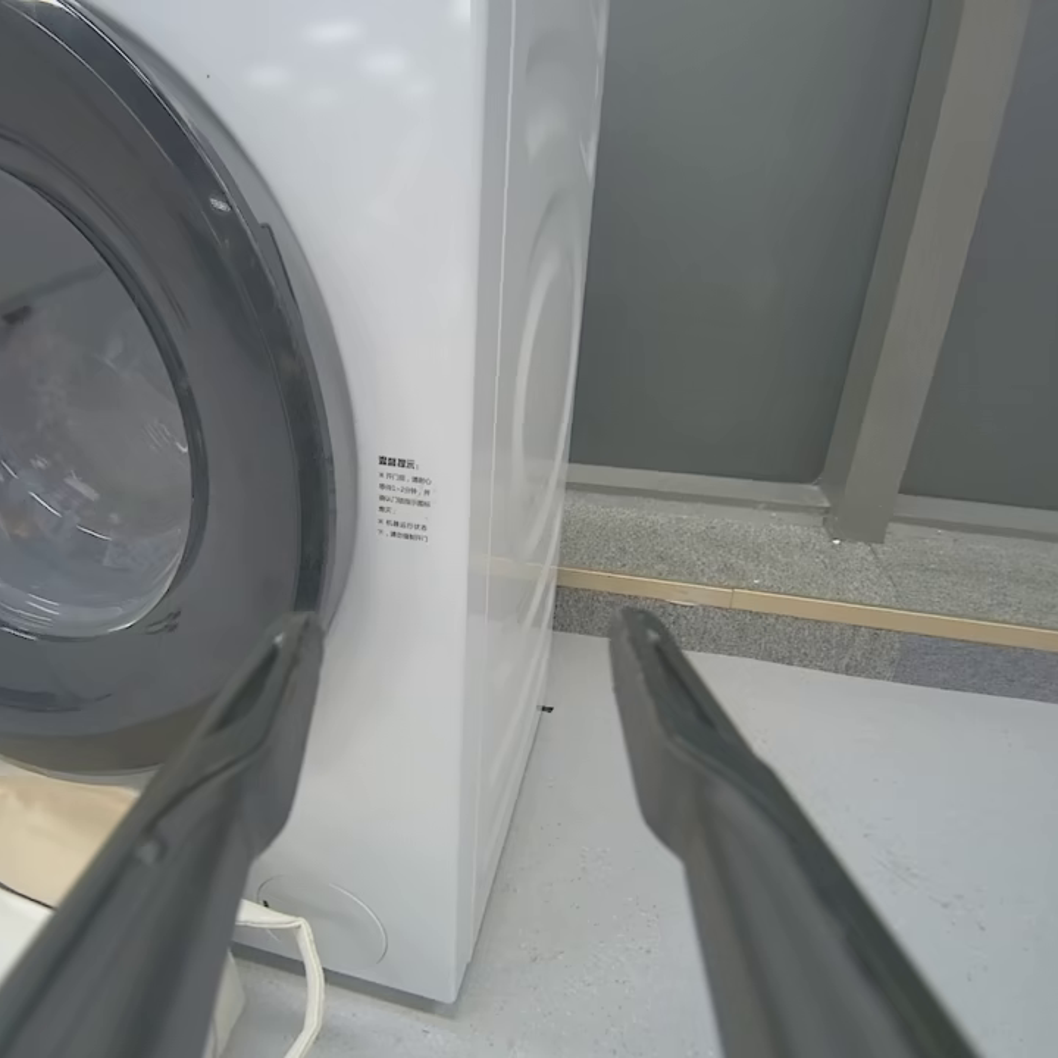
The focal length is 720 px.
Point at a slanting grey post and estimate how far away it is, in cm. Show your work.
Location: (901, 294)
Endpoints: (875, 256), (961, 276)
Apparent span = √((961 − 875)² + (276 − 256)²) = 88 px
Physical span ≈ 12.1 cm
Depth = focal length × physical span / apparent span = 720 × 12.1 / 88 = 99.0 cm
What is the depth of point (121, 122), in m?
0.32
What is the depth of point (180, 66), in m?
0.34
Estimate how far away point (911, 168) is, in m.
1.02
